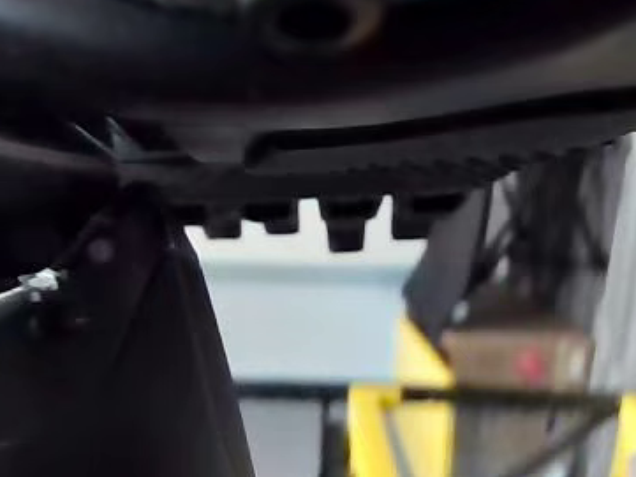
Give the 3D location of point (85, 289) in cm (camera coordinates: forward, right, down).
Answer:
(6.6, -3.0, 0.7)

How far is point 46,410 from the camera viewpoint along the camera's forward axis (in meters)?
0.06

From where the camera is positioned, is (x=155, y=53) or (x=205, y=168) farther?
(x=205, y=168)

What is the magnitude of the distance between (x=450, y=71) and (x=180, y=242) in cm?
4.6

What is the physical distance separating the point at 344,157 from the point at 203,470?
50mm

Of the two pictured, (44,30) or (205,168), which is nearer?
(44,30)

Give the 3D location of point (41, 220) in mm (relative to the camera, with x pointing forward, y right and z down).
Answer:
(69, -38, -2)

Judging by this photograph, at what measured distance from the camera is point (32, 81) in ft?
0.15

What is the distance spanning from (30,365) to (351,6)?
0.177 feet

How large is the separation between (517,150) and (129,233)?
0.05 meters

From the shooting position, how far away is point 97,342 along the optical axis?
66mm

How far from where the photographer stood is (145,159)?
0.207 ft

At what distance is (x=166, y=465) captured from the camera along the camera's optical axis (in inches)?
2.82

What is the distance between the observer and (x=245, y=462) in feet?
0.28

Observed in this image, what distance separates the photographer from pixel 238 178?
7.0 cm

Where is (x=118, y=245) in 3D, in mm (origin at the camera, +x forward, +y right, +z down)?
(70, -27, 1)

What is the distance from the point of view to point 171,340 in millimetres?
74

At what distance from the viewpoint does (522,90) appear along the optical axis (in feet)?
0.18

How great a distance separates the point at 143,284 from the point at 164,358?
1.1 centimetres
